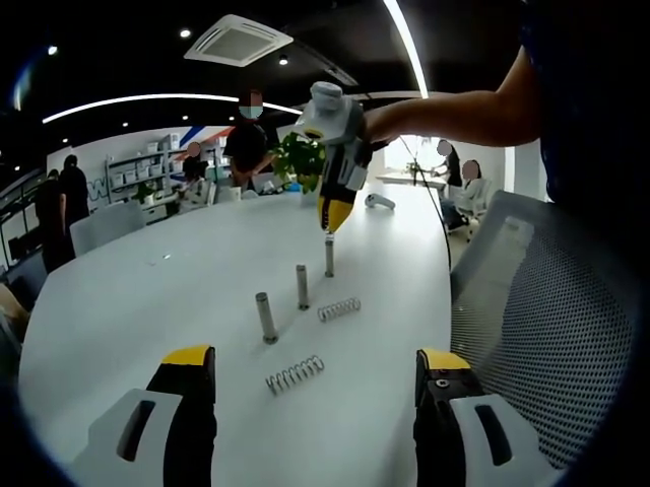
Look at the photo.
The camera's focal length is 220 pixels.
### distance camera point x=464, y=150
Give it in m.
3.34 metres

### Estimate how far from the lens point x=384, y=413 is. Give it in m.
0.13 metres

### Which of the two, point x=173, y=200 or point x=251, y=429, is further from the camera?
point x=173, y=200

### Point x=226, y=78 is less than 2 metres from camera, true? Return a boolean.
false

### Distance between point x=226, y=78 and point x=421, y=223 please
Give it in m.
4.21 metres

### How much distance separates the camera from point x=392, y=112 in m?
0.25 metres

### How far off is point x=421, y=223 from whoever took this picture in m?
0.62 metres

